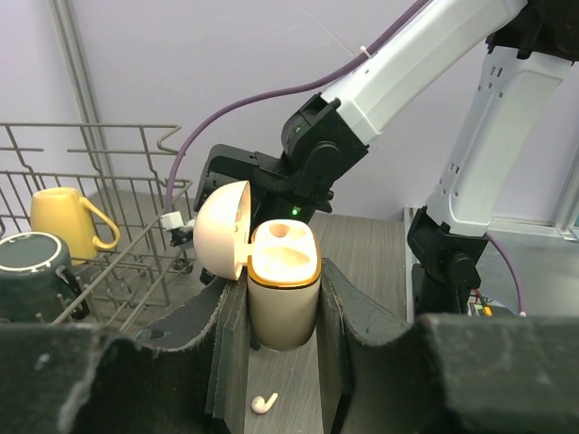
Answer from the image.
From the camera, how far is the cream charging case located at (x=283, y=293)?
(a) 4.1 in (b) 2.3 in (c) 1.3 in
a
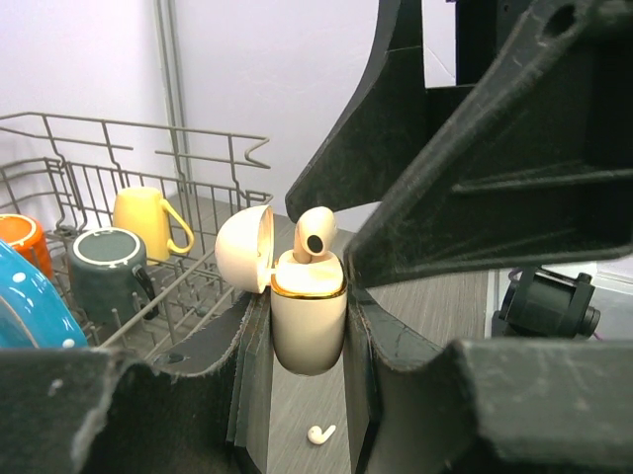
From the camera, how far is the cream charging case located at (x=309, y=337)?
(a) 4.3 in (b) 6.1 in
a
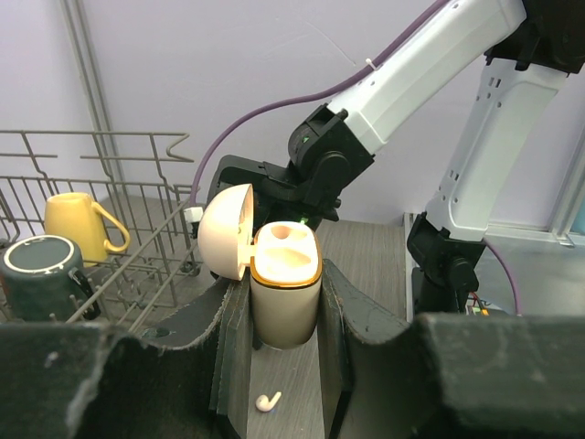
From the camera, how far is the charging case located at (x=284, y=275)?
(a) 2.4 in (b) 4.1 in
b
